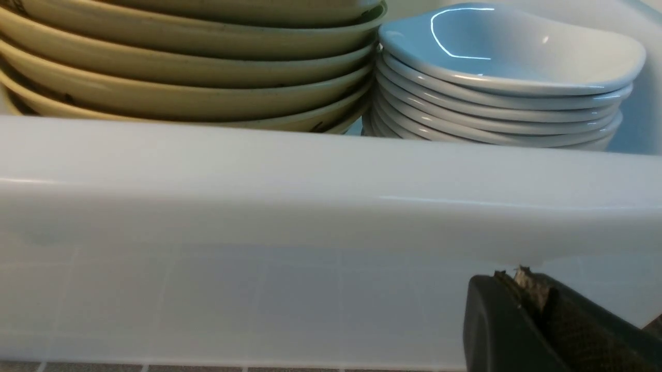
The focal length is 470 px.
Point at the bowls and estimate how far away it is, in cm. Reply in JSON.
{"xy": [180, 82], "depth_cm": 19.4}
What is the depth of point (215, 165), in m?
0.125
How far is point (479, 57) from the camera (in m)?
0.292
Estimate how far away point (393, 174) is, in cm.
12.8
